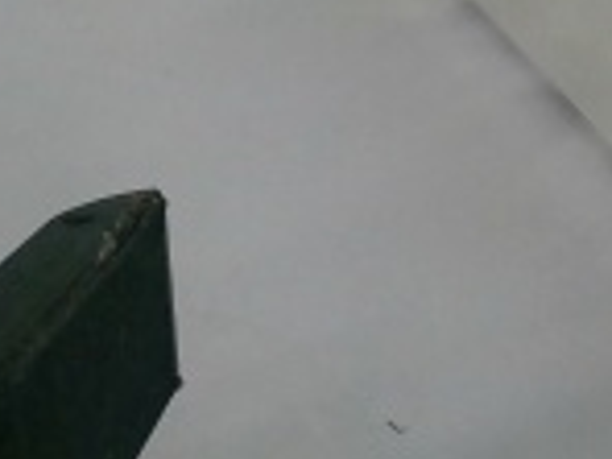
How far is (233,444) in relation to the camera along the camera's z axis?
0.178m

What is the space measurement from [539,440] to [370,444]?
33 millimetres

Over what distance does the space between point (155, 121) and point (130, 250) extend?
0.151 meters

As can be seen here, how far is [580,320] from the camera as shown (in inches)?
7.39

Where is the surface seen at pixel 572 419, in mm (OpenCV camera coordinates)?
(53, 38, 174)

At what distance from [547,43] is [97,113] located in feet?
0.383

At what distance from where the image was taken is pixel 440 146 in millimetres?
222

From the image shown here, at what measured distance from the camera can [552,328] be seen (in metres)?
0.187

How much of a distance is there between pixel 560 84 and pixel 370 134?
0.164ft

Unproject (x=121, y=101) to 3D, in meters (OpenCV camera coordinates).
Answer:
(-0.047, -0.034, 0.242)

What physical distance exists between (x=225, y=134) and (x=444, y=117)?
56 millimetres

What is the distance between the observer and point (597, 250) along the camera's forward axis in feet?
0.651

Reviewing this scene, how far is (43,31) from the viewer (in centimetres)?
26.3

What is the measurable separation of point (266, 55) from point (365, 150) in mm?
46

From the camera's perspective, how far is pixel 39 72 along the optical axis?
0.252 m

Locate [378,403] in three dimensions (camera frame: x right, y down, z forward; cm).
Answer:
(1.5, 3.5, 18.0)

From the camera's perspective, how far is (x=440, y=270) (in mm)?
199

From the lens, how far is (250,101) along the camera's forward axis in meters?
0.238
